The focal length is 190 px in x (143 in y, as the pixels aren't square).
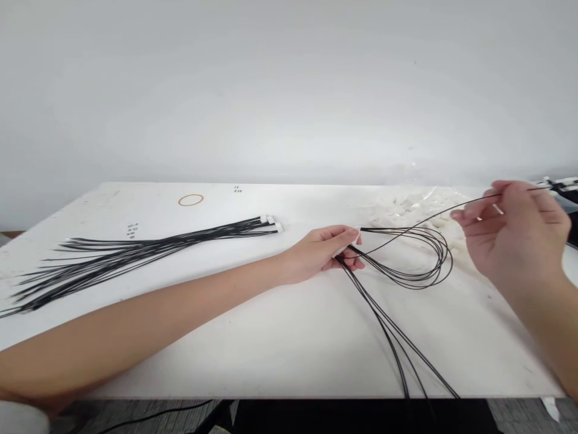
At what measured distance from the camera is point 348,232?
0.762 feet

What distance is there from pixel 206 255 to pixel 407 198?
374 mm

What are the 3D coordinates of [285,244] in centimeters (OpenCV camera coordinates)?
(-0.3, 5.7, 30.3)

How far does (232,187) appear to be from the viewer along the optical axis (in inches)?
17.12

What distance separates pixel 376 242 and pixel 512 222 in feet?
0.551

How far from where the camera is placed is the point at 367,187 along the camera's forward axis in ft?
1.248

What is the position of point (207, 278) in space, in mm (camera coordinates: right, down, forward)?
(-84, 86, 219)

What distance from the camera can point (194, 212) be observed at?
0.388 meters

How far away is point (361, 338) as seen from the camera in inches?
7.69

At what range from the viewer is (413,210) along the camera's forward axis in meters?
0.320

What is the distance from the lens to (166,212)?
39.2cm

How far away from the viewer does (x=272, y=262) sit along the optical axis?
0.222 meters

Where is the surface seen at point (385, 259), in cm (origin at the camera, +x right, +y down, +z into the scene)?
(14.3, 8.5, 26.3)

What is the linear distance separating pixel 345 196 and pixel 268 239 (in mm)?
185

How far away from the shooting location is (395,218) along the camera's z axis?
0.300 m
